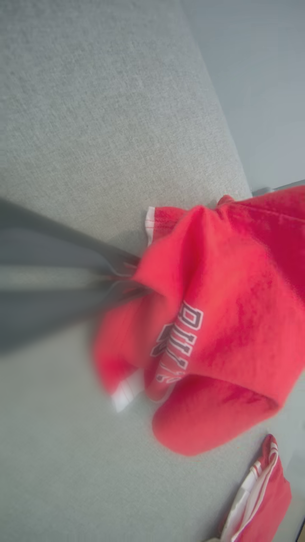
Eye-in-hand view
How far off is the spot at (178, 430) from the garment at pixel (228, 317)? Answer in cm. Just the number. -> 7.2
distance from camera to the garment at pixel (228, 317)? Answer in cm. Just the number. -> 10.3
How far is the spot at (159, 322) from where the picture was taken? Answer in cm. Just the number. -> 10.8
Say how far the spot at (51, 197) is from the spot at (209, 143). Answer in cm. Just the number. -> 19.0
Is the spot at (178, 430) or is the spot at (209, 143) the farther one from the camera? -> spot at (209, 143)
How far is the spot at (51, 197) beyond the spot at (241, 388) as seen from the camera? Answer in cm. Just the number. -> 3.8
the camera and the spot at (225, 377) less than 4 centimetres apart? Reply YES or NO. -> NO
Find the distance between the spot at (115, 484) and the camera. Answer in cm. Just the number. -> 17.3
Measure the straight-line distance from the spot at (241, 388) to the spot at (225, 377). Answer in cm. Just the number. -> 1.3
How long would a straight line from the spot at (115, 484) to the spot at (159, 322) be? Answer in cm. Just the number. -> 18.0
